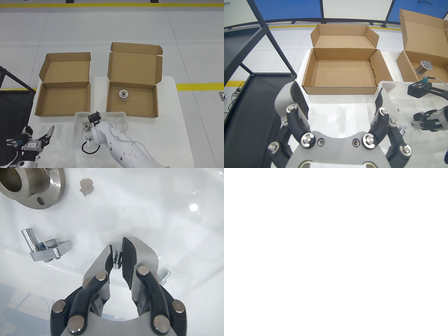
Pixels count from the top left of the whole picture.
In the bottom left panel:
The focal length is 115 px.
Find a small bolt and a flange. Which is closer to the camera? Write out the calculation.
Small bolt: at (117, 261), depth: about 13.6 cm
Flange: at (26, 169), depth: about 7.7 cm
Depths: 7.7 < 13.6
Answer: flange
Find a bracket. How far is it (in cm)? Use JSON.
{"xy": [46, 250], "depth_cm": 12.3}
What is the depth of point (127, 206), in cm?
10.7
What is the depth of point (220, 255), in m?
0.131
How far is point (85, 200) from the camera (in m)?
0.105
